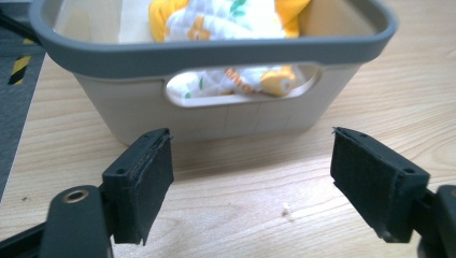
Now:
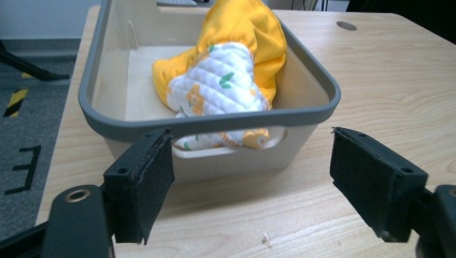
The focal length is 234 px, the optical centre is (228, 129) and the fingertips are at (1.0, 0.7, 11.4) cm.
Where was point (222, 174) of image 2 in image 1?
[232, 133]
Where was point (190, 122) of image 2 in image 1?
[190, 48]
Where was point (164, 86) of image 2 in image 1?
[160, 26]
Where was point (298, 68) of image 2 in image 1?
[332, 0]
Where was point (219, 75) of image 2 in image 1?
[229, 1]
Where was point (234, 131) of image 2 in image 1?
[250, 69]
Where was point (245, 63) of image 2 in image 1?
out of view
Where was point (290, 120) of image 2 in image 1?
[327, 55]
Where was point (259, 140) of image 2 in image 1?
[283, 84]
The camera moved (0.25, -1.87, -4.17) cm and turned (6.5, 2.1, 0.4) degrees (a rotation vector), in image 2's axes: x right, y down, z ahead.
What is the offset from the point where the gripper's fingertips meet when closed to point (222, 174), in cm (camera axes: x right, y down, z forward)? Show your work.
In image 1: (232, 133)
Lens distortion: small
Corrected for the turn = (232, 133) rotated by (-6.5, -2.1, -0.4) degrees = (224, 160)
Parallax in y = 160 − 174 = -14 px
Pixels from centre = 160 − 129 = 31 px
Depth = (focal length × move down − pixels from centre × move ahead) ÷ parallax = (234 × (-1.87) − 31 × (-4.17)) ÷ (-14) = (-437.58 − (-129.27)) ÷ (-14) = -308.31 ÷ (-14) = 22.0 cm
Right of the camera = (x − centre x) × depth ÷ focal length = (222 − 228) × 22.0 ÷ 234 = -0.6 cm
Down from the camera = (y − centre y) × depth ÷ focal length = (174 − 129) × 22.0 ÷ 234 = 4.2 cm
From the fingertips = (right, down, depth) − fingertips = (-0.6, 4.2, 22.0) − (1.0, 0.7, 11.4) = (-1.6, 3.5, 10.6) cm
Would closing now pinch that exact spot? no
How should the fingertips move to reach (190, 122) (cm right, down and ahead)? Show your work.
In image 1: (190, 48)
Lens distortion: small
Corrected for the turn = (190, 48) rotated by (-6.5, -2.1, -0.4) degrees = (182, 77)
Parallax in y = 77 − 122 = -45 px
Pixels from centre = 77 − 129 = -52 px
Depth = (focal length × move down − pixels from centre × move ahead) ÷ parallax = (234 × (-1.87) − (-52) × (-4.17)) ÷ (-45) = (-437.58 − 216.84) ÷ (-45) = -654.42 ÷ (-45) = 14.5 cm
Right of the camera = (x − centre x) × depth ÷ focal length = (190 − 228) × 14.5 ÷ 234 = -2.4 cm
Down from the camera = (y − centre y) × depth ÷ focal length = (122 − 129) × 14.5 ÷ 234 = -0.4 cm
From the fingertips = (right, down, depth) − fingertips = (-2.4, -0.4, 14.5) − (1.0, 0.7, 11.4) = (-3.4, -1.1, 3.1) cm
Would closing now pinch that exact spot? no
